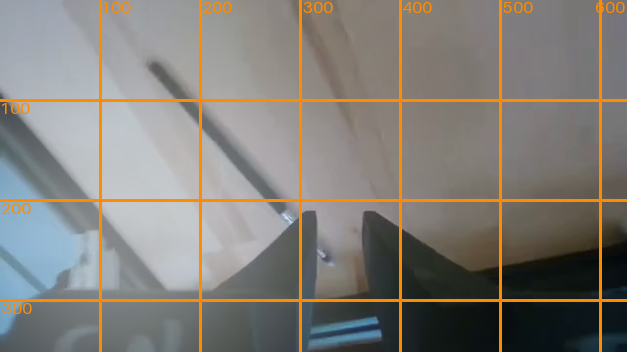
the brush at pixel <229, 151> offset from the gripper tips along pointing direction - 8.0 cm
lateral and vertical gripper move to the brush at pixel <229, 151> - 5.8 cm to the left; 0.5 cm up
